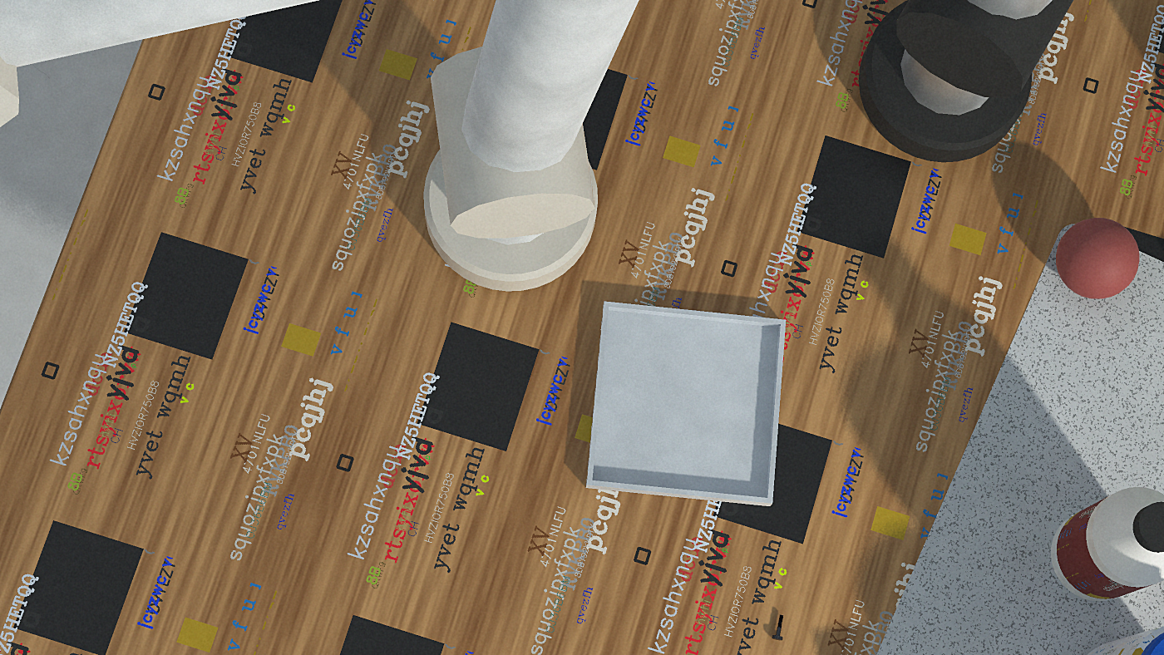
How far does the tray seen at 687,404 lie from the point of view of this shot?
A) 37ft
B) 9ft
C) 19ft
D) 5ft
D)
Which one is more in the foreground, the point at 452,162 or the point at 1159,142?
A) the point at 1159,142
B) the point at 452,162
B)
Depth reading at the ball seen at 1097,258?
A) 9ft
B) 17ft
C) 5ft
C)
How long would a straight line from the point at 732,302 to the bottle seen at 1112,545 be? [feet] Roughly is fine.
1ft
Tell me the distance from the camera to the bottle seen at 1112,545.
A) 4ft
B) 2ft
A)
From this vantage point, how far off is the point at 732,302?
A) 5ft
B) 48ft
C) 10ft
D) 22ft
A)
